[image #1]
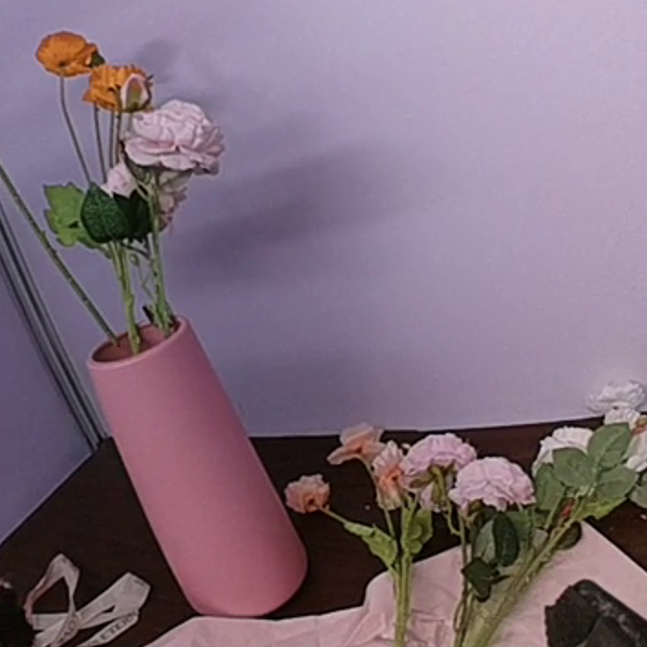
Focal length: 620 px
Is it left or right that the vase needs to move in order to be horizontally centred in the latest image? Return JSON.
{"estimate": "right"}
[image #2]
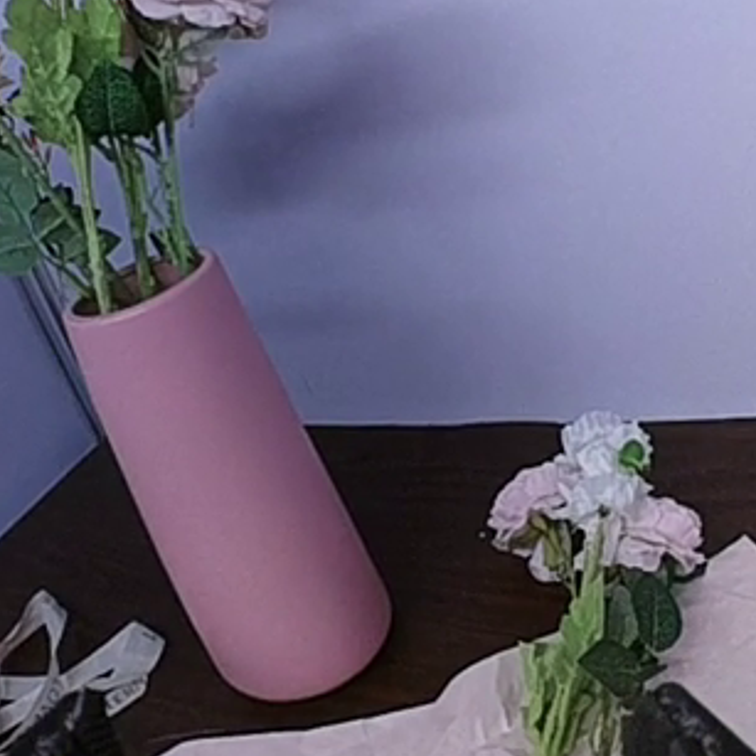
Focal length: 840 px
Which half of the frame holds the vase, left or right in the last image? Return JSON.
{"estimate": "left"}
